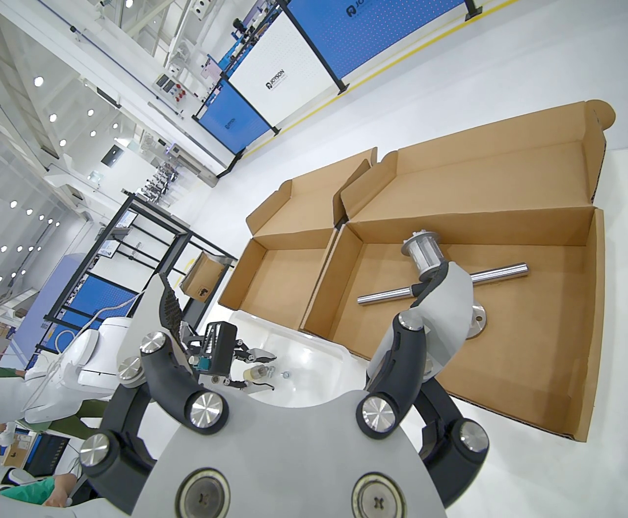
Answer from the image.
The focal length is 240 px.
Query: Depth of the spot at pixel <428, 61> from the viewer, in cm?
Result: 198.1
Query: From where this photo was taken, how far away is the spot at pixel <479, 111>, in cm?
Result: 134.6
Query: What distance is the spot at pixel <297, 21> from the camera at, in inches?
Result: 95.8
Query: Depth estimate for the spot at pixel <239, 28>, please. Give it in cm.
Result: 342.4
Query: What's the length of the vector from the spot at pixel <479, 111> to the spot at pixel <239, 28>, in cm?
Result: 393.1
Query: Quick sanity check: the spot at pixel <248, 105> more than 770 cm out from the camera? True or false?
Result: False.
